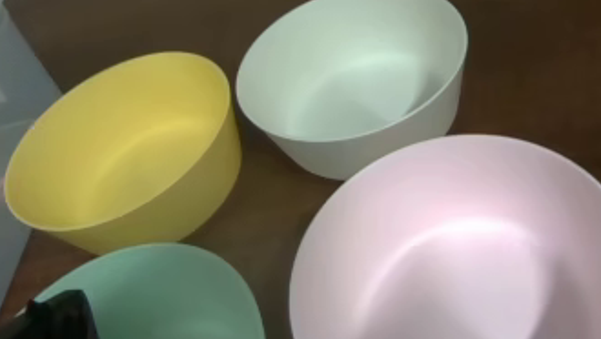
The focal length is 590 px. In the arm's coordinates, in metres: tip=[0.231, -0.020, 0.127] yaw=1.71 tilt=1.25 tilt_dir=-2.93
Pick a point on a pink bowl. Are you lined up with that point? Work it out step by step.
Pink bowl: at (467, 281)
Where the gripper would land if lowered straight down: below the picture
Error right in the picture ≈ 0.005 m
Error up in the picture ≈ 0.082 m
Picture right, in the arm's axes = (cos(yaw), sin(yaw)) = (cos(1.71), sin(1.71)) = (-0.139, 0.990)
Picture up, in the arm's axes = (-sin(yaw), cos(yaw)) = (-0.990, -0.139)
Move = error right · picture right + error up · picture up = 0.005 · (-0.139, 0.990) + 0.082 · (-0.990, -0.139) = (-0.082, -0.006) m
Target = tip + move = (0.231, -0.020) + (-0.082, -0.006) = (0.149, -0.026) m
Distance to move = √((-0.082)² + (-0.006)²) = 0.082 m
Lined up (within 0.02 m)? 0.082 ≥ 0.02, so no
